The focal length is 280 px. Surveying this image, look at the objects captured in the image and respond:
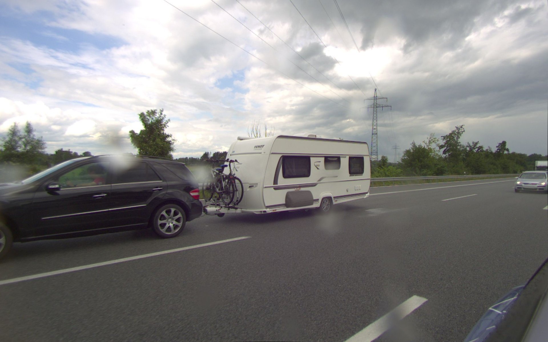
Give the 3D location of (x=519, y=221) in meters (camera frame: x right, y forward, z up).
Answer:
(7.05, 8.01, -1.47)

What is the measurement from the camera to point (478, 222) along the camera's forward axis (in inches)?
310

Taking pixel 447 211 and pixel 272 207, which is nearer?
pixel 272 207

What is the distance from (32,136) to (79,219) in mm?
14099

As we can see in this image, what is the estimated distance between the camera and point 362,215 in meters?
9.00

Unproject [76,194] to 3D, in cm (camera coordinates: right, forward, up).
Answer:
(-346, 505, -47)

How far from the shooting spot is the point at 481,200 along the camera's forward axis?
13361 millimetres

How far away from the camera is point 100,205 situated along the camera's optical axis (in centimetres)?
527

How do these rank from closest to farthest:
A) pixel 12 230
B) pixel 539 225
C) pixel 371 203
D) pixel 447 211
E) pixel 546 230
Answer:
pixel 12 230
pixel 546 230
pixel 539 225
pixel 447 211
pixel 371 203

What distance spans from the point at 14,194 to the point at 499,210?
1353 centimetres

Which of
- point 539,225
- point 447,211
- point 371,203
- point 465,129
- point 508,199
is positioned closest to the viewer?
point 539,225

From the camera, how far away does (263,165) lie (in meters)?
8.28

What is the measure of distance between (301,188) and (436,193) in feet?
39.7

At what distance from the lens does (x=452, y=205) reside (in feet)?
37.1

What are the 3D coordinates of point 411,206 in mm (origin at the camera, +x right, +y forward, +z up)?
(5625, 11319, -1481)

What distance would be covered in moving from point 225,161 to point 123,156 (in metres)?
2.84

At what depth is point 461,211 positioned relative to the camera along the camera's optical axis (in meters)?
9.94

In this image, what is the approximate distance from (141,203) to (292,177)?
422 centimetres

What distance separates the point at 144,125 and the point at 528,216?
2105 centimetres

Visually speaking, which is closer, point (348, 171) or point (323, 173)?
point (323, 173)

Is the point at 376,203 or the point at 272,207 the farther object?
the point at 376,203

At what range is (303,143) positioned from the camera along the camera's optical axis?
8720 mm

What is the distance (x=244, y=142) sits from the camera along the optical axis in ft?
32.3
